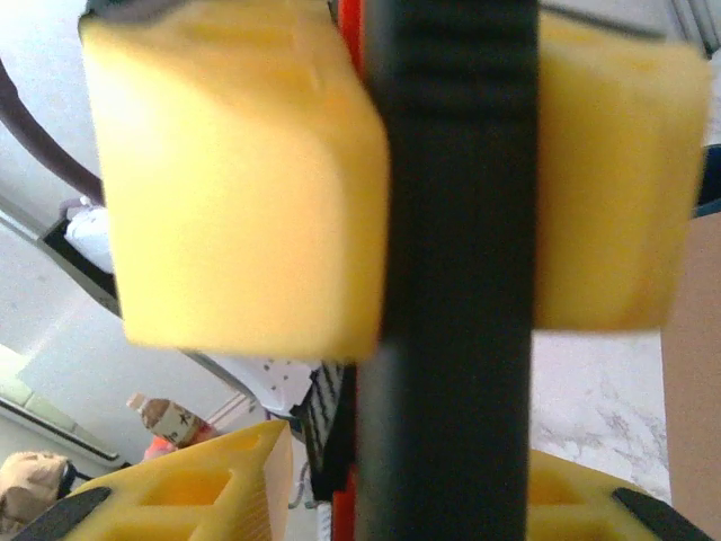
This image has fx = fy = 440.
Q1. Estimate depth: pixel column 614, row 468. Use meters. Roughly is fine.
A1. I'd say 0.39 m.

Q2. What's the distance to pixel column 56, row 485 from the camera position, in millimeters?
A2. Approximately 1887 mm.

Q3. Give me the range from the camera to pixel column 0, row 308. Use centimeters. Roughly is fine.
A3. Looks like 162 cm.

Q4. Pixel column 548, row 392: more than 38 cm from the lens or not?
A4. yes

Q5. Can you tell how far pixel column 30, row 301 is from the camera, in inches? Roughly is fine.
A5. 63 in.

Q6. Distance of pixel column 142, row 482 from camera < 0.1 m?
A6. yes

